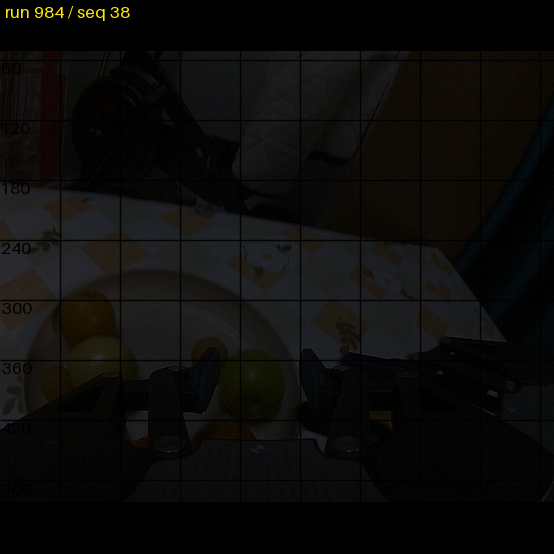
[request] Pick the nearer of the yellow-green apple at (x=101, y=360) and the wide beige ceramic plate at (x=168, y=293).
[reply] That's the yellow-green apple.
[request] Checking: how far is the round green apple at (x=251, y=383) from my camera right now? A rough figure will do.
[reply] The round green apple at (x=251, y=383) sits about 18 centimeters away.
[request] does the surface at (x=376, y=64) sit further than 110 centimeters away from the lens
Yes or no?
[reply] no
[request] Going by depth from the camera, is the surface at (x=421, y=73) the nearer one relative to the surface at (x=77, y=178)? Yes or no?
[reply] yes
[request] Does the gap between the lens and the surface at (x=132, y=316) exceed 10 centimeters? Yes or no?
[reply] yes
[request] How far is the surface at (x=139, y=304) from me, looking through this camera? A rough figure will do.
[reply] 23 centimeters or so.
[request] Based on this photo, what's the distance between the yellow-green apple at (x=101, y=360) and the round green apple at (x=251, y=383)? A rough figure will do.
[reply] 9 centimeters or so.
